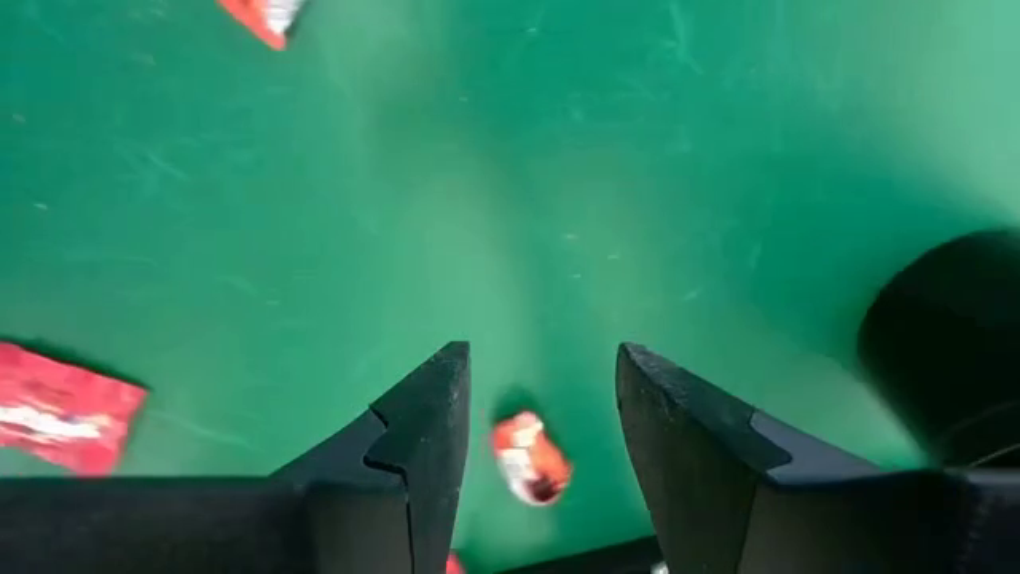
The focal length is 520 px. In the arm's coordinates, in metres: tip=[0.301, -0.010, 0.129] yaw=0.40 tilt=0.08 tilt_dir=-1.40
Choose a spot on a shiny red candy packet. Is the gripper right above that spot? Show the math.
Shiny red candy packet: pixel (69, 407)
Spot straight below the gripper: (539, 198)
Error right in the image: about -0.238 m
Error up in the image: about -0.105 m
Image right, in the arm's axes = (cos(yaw), sin(yaw)) = (cos(0.40), sin(0.40)) = (0.921, 0.389)
Image up, in the arm's axes = (-sin(yaw), cos(yaw)) = (-0.389, 0.921)
Move = error right * image right + error up * image up = -0.238 * (0.921, 0.389) + (-0.105) * (-0.389, 0.921) = (-0.178, -0.189) m
New position = tip + move = (0.301, -0.010) + (-0.178, -0.189) = (0.123, -0.199) m
Distance to move = sqrt((-0.178)^2 + (-0.189)^2) = 0.260 m
Lined up (within 0.02 m)? 0.260 >= 0.02, so no
